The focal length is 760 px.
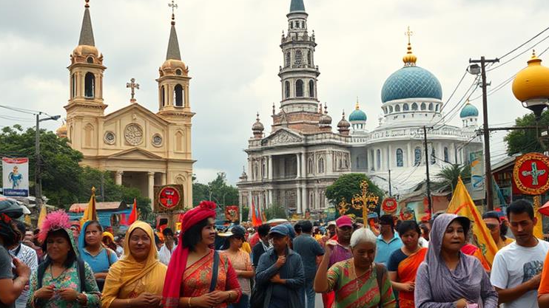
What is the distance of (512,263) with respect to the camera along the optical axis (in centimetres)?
527

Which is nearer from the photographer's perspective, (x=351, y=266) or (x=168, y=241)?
(x=351, y=266)

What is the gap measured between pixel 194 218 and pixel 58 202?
141 feet

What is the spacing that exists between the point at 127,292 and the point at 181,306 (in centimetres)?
39

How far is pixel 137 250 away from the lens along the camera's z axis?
497 cm

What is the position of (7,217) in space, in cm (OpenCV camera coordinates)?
(-157, 37, 444)

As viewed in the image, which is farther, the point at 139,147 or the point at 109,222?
the point at 139,147

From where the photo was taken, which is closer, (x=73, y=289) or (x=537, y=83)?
(x=73, y=289)

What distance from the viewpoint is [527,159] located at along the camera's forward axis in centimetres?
1339

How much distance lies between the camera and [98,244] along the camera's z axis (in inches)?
269

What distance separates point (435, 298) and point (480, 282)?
299 millimetres

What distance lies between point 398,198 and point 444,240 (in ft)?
196

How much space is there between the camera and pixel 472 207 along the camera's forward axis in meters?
8.34

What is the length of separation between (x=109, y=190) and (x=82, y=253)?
2339 inches

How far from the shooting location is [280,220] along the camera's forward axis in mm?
15400

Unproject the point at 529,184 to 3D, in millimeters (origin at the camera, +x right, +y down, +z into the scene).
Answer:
(4456, 530, 13418)

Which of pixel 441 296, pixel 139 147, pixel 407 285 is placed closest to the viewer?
pixel 441 296

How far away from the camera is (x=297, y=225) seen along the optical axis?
11.4m

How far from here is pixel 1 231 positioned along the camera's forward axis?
14.5 ft

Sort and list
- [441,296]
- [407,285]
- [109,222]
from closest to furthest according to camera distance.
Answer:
[441,296], [407,285], [109,222]

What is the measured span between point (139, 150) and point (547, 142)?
136 ft

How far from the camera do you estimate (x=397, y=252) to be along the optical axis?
21.1ft

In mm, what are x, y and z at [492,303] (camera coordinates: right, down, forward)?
(1352, 932, 4761)
